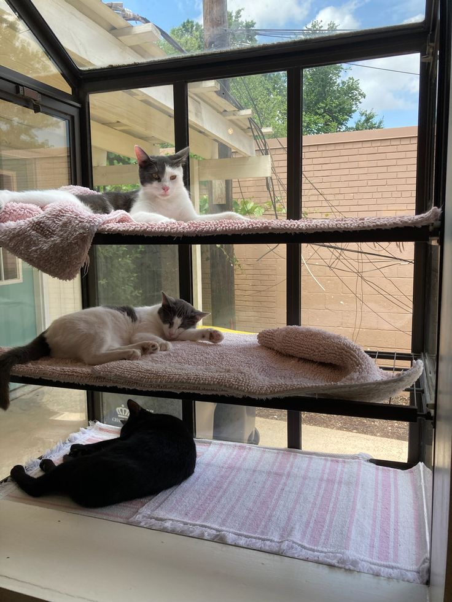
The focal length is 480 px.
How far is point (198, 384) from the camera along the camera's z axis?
1170 millimetres

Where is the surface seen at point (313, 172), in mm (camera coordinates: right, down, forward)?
(324, -477, 1764)

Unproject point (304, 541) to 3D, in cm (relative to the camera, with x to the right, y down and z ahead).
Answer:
(22, 67, 133)

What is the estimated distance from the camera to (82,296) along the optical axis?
2.17 meters

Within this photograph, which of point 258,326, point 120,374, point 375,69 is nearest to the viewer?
point 120,374

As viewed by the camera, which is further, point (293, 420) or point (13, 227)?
point (293, 420)

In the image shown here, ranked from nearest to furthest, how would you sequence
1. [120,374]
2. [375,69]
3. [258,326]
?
[120,374]
[375,69]
[258,326]

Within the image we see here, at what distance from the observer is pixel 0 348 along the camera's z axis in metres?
1.51

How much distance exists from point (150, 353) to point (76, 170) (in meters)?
1.04

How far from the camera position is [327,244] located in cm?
177

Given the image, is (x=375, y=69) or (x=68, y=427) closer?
(x=375, y=69)

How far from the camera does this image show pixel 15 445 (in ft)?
6.14

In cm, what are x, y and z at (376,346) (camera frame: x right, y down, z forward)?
(56, 17, 176)

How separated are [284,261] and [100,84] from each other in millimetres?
1075

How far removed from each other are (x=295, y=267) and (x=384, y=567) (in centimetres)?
102

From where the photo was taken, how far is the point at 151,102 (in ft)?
6.47

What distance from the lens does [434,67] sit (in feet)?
4.62

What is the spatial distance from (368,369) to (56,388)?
1.41 metres

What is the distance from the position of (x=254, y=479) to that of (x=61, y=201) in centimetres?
112

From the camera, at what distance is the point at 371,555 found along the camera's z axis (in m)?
1.28

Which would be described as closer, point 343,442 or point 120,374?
point 120,374

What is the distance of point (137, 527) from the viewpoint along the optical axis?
4.63 ft

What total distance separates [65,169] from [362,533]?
5.78 feet
